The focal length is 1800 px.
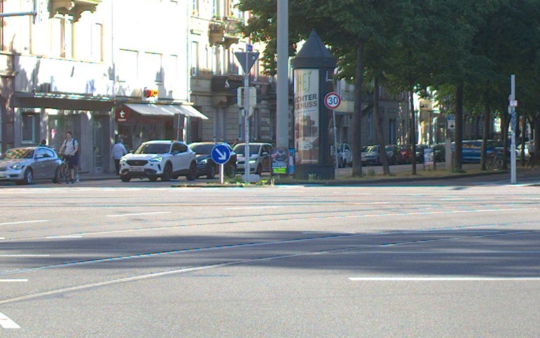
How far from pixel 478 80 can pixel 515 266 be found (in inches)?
2425

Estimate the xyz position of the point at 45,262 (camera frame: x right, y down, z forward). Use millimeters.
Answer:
(-2340, 964, 18849)

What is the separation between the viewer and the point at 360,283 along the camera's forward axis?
16.6m

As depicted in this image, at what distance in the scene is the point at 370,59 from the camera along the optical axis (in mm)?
75644

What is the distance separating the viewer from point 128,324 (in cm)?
1311

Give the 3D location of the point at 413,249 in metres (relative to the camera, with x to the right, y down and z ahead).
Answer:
(1.65, 0.92, 20.65)

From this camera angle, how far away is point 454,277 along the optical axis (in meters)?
17.5

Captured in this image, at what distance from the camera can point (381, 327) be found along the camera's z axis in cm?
1312

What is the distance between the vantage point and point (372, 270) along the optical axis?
18.0 meters

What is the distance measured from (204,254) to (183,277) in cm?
289

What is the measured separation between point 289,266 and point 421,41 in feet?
180

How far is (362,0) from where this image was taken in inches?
2604

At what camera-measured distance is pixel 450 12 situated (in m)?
68.8

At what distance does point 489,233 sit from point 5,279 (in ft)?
28.8

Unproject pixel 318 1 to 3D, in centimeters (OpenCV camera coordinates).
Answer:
(191, -659, 7113)

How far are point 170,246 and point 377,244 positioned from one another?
2.49m

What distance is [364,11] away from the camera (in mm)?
67332

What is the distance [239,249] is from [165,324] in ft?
24.7
